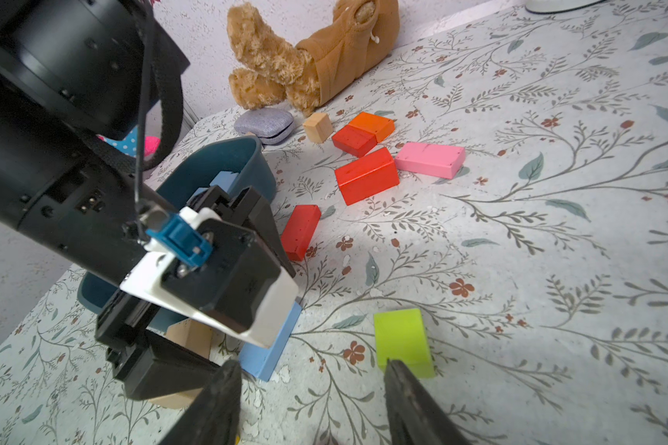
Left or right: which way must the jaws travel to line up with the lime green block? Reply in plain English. To bring the tool in line with the lime green block, nudge it right.
